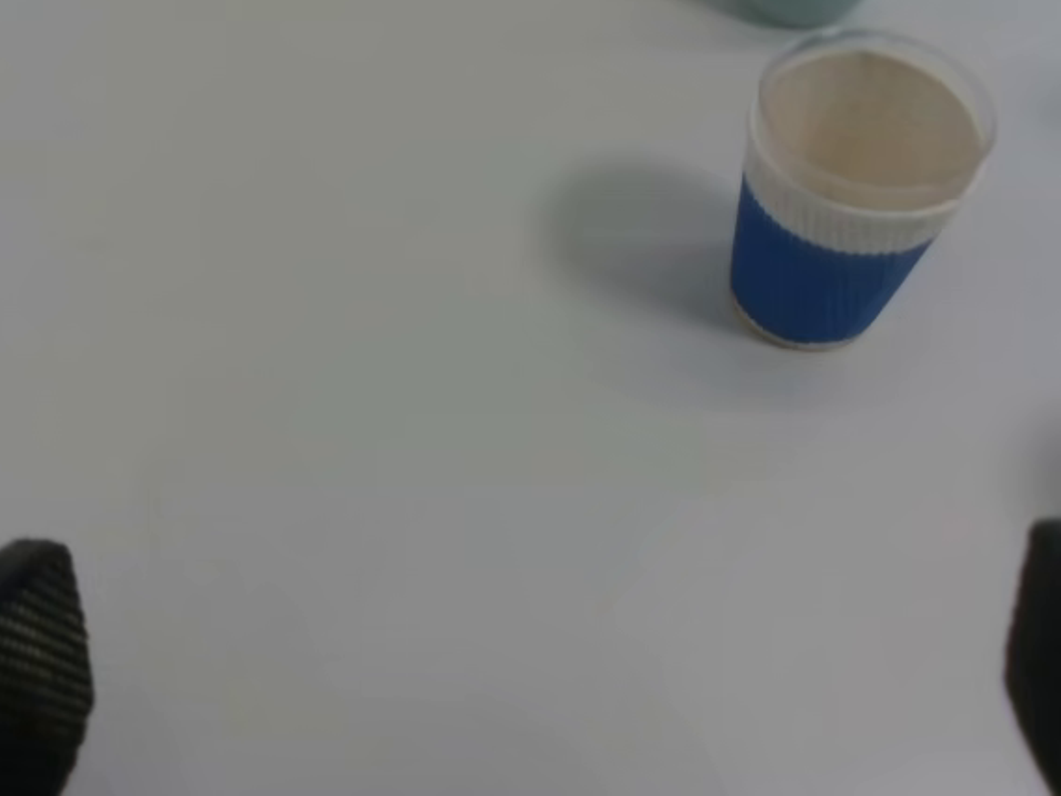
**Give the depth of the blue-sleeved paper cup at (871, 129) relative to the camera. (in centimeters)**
31.8 centimeters

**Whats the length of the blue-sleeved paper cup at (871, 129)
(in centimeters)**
9.7 centimeters

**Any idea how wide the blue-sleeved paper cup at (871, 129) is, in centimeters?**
5.7 centimeters

